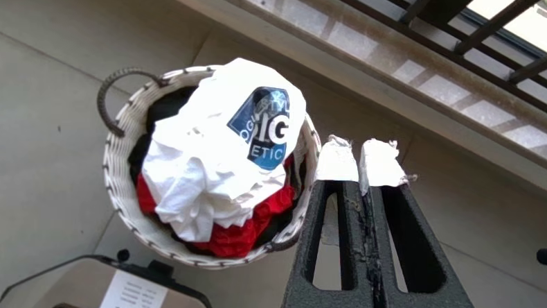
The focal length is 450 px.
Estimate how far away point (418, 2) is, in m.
0.832
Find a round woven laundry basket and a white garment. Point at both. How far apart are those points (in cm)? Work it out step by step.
Round woven laundry basket: pixel (127, 127), depth ≈ 83.1 cm
White garment: pixel (222, 145), depth ≈ 70.1 cm
Gap across the image ≈ 21.0 cm
Depth gap = 83.1 - 70.1 = 13.0 cm
Straight-line distance = √(gap across the image² + depth gap²) = √(21.0² + 13.0²) = 24.7 cm
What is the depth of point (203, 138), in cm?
70.9
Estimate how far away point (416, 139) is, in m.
1.291
